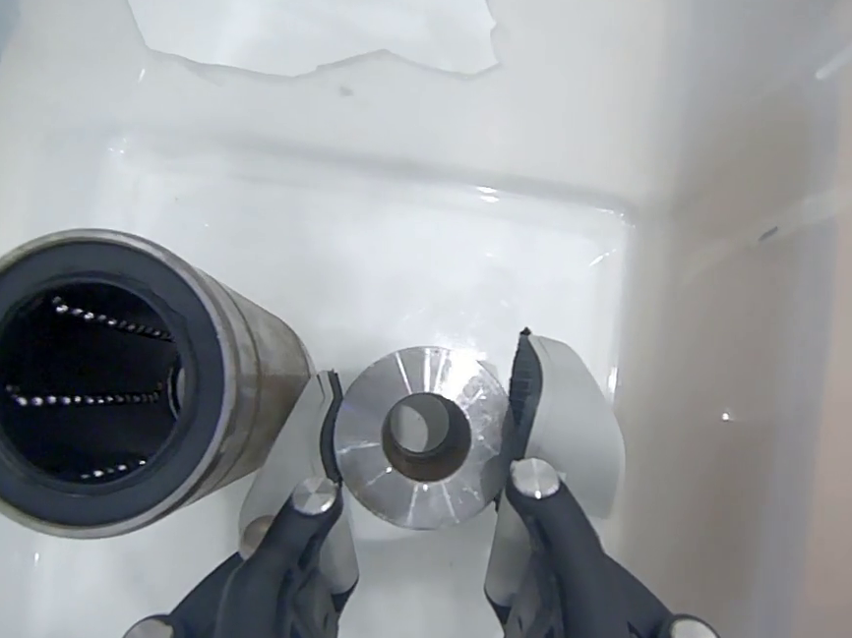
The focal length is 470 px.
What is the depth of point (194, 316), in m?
0.076
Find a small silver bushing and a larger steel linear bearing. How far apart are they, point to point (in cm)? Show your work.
Small silver bushing: pixel (370, 454), depth ≈ 9.6 cm
Larger steel linear bearing: pixel (251, 369), depth ≈ 8.3 cm
Gap across the image ≈ 2.6 cm
Depth gap = 9.6 - 8.3 = 1.3 cm
Distance = √(gap across the image² + depth gap²) = √(2.6² + 1.3²) = 2.9 cm
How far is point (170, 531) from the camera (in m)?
0.141
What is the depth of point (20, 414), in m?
0.080
